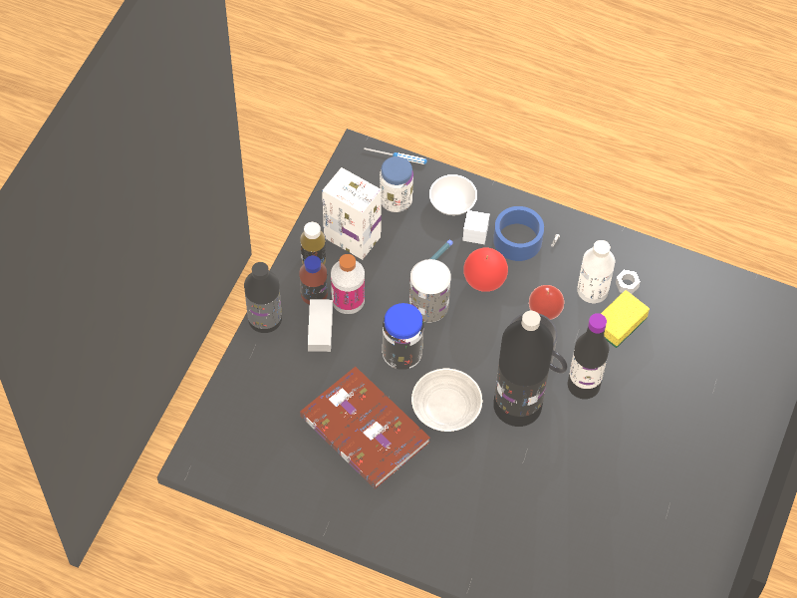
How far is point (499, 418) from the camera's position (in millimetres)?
3193

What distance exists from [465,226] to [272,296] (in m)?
0.415

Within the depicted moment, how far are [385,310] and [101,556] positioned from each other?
903 millimetres

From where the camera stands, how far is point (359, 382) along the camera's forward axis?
10.522 ft

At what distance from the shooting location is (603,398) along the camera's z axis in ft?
10.561

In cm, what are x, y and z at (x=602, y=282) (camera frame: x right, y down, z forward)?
(37.4, -3.0, 325.9)

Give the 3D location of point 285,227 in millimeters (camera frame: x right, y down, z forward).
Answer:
(-265, -167, 4165)

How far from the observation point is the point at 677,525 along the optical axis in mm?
3093

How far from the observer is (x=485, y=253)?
3.286m

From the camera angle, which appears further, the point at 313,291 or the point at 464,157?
the point at 464,157

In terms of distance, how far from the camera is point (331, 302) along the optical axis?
328.5 cm

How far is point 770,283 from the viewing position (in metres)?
3.349

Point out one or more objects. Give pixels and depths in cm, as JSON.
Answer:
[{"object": "bowl", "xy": [452, 194], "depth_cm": 343.7}, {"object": "bottle", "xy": [589, 360], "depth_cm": 309.7}]

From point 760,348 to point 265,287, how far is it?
3.016 ft

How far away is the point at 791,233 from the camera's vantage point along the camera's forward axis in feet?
13.704

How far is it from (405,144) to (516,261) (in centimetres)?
99.7

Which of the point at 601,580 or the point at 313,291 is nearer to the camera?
the point at 601,580

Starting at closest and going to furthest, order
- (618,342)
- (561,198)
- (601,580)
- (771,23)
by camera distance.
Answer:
(601,580) → (618,342) → (561,198) → (771,23)
